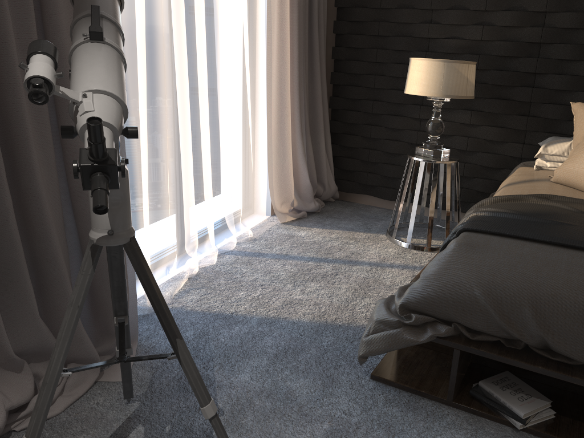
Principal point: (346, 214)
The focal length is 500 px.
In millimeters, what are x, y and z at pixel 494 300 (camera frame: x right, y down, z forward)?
(507, 297, 1725)

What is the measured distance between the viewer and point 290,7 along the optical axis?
3.42 metres

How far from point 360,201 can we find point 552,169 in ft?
5.67

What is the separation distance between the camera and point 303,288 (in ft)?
8.90

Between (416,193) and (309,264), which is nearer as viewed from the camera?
(309,264)

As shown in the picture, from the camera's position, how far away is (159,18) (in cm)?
222

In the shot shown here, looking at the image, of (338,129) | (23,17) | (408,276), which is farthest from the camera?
(338,129)

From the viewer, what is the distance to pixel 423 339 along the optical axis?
1780 millimetres

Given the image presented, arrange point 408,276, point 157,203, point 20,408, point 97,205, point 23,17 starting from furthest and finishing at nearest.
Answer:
point 408,276
point 157,203
point 20,408
point 23,17
point 97,205

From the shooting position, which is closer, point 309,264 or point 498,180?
point 309,264

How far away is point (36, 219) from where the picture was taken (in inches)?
62.5

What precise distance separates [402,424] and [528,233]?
2.77 feet

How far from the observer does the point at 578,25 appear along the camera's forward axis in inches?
130

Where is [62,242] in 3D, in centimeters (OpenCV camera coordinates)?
(-97, 10, 171)

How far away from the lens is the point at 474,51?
3.65m

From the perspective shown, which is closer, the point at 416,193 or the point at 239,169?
the point at 239,169

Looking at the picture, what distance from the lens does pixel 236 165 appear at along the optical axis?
312cm

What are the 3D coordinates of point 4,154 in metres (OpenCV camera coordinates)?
(-1.06, -0.18, 1.55)

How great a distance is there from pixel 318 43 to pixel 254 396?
2831mm

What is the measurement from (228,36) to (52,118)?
133 centimetres

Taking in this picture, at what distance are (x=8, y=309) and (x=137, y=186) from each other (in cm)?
79

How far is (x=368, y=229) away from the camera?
374cm

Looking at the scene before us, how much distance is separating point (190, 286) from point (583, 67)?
2861mm
